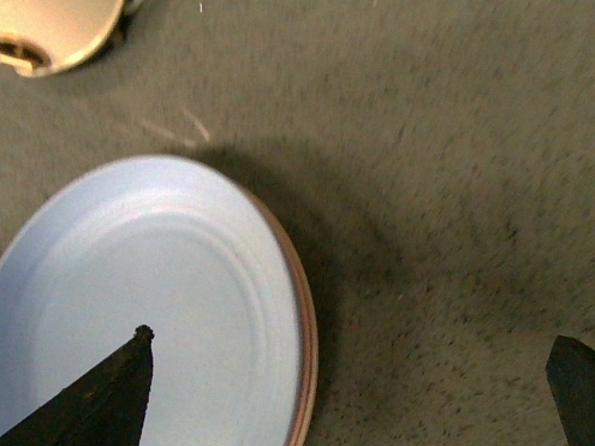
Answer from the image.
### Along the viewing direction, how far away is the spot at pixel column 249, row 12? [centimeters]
34.2 cm, roughly.

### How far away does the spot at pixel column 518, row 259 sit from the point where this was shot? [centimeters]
It's roughly 21.6 cm from the lens.

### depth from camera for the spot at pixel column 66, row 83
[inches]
Approximately 16.2 in.

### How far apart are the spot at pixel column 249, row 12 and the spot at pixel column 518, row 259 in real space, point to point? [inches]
Best guess: 9.7 in.

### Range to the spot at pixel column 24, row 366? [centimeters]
Close to 29.2 cm.

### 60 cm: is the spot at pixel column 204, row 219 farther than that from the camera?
No

